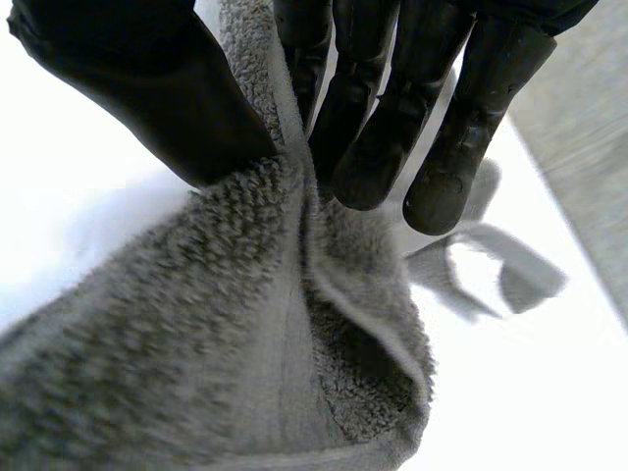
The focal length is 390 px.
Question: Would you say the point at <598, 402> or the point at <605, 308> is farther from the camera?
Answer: The point at <605, 308>.

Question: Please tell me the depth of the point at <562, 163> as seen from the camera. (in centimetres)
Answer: 57.9 cm.

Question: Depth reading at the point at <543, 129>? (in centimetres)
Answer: 60.2 cm.

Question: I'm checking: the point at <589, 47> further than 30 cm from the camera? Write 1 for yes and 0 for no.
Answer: 1

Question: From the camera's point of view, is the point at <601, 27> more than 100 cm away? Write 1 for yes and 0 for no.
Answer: 0

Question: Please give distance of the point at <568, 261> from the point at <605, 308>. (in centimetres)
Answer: 7.6 cm.

